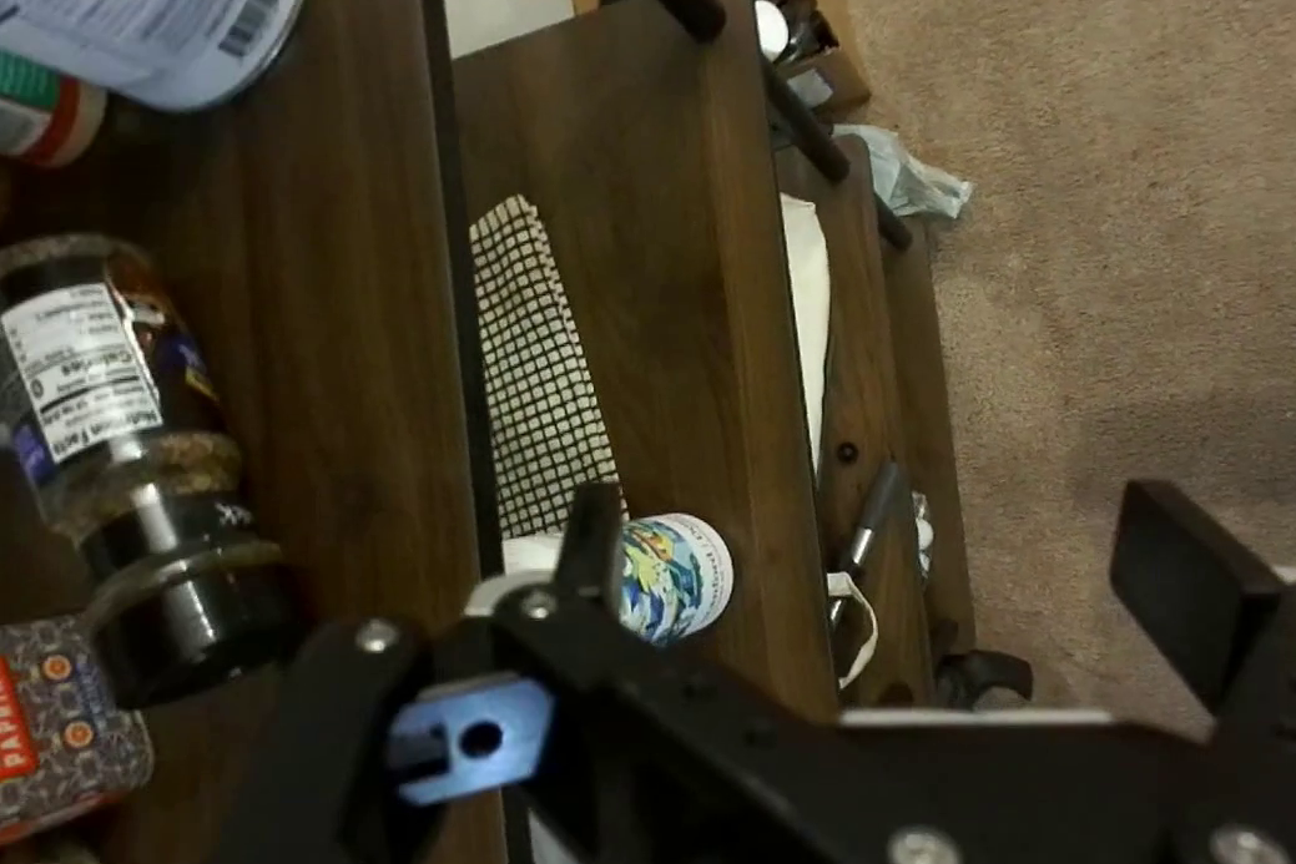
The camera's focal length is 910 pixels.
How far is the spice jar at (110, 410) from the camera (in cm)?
25.8
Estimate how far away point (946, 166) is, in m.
1.286
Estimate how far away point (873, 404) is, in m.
0.916
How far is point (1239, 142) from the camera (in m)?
1.142
